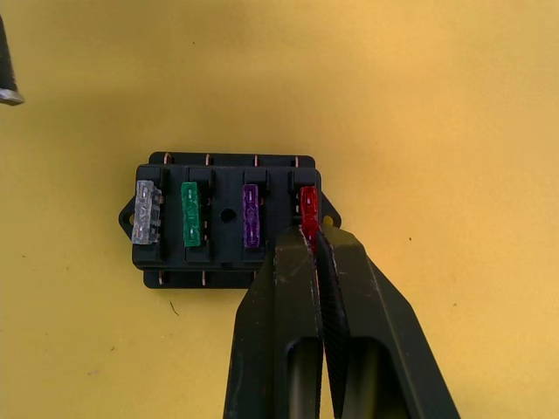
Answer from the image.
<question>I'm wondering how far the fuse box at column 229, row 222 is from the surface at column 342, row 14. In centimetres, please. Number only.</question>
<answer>10.9</answer>
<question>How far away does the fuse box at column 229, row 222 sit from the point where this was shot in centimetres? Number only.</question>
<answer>12.5</answer>
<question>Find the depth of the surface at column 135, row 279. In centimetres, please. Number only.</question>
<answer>13.3</answer>
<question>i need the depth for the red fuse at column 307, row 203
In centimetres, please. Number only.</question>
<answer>11.5</answer>
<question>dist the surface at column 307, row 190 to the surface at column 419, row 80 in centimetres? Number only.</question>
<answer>8.1</answer>
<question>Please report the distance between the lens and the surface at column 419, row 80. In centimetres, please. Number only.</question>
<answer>15.1</answer>
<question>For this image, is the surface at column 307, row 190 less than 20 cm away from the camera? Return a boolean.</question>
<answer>True</answer>
